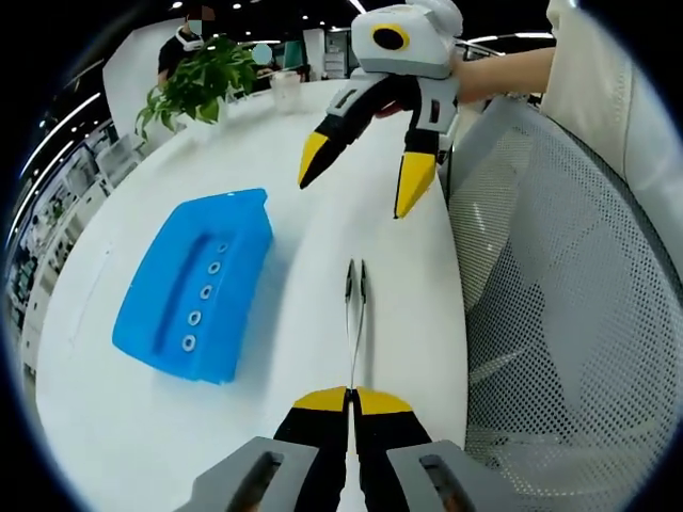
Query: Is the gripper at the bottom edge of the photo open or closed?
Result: Closed
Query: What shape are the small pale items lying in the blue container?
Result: Round rings with a hole
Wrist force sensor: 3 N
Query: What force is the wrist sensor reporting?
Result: 3 N
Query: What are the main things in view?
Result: A blue tray holding small rings, a pair of tweezers, two grippers with yellow tips, a green plant, a white table and a mesh-backed chair.
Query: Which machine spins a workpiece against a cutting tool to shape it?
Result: A lathe
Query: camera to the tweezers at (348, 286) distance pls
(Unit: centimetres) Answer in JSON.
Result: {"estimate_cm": 18.3}
